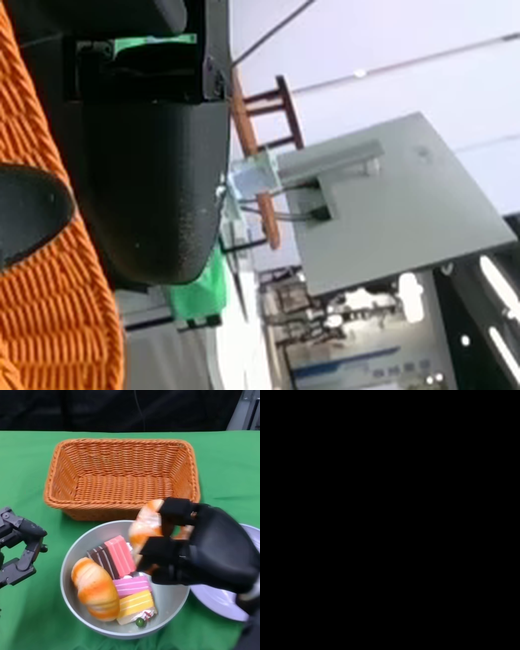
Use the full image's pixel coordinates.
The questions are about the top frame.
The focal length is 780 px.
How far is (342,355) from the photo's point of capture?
508.6 centimetres

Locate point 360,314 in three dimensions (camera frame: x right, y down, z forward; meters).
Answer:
(0.579, 0.699, 4.945)

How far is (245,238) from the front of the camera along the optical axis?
118.3 centimetres

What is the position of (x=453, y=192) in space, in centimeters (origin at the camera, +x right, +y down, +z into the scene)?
(33.1, -0.8, 143.4)

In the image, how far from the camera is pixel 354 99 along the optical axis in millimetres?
2123

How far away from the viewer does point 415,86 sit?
2123mm

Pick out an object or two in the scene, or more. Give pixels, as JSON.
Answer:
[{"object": "basket", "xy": [38, 271]}]

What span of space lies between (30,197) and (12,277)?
0.372 metres

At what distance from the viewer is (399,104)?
2.147 m

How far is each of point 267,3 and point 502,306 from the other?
12.333ft

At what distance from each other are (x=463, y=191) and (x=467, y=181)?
0.029m

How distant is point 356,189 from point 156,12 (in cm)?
141.0

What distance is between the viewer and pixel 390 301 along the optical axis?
4.968 meters

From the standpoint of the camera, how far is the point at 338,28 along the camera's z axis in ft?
6.538

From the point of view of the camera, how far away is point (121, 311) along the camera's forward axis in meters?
1.042
